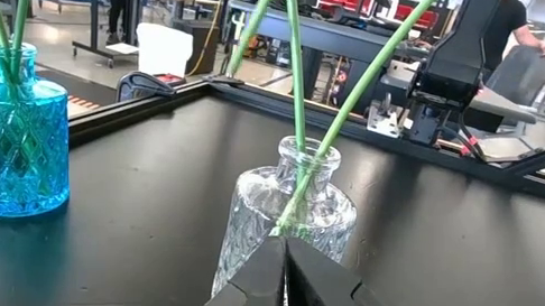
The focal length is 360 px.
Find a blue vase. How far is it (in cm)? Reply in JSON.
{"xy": [8, 140], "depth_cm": 22.4}
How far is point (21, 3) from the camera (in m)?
0.20
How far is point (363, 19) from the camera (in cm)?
92.5
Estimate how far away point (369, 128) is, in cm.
57.1
